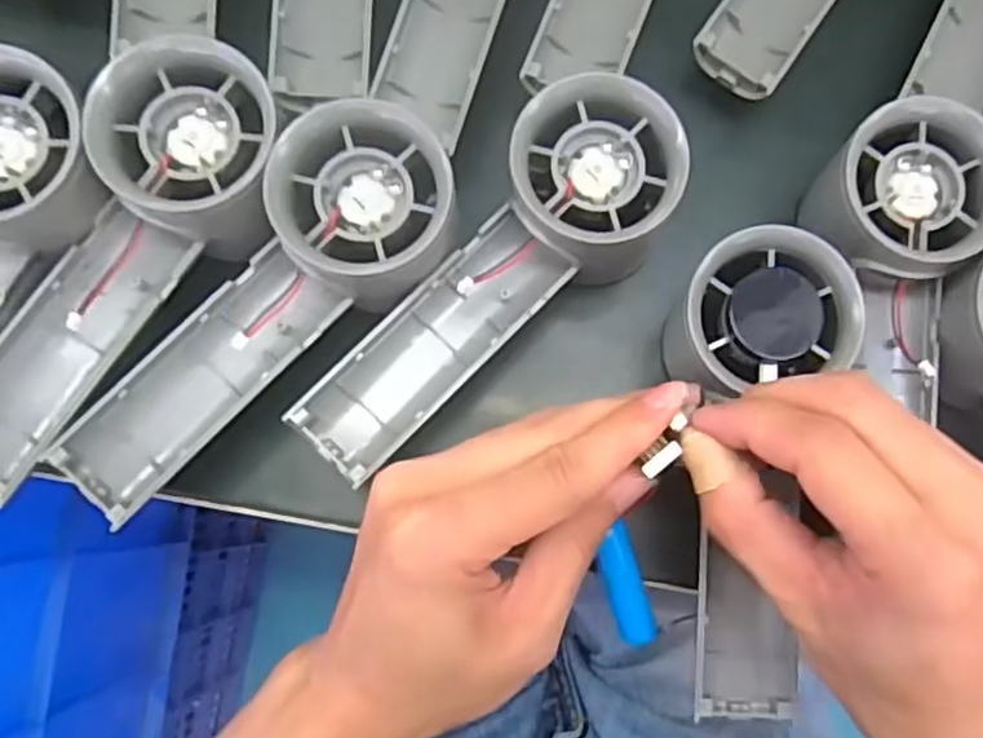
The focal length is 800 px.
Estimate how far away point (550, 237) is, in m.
0.253
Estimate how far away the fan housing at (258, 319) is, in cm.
26.9
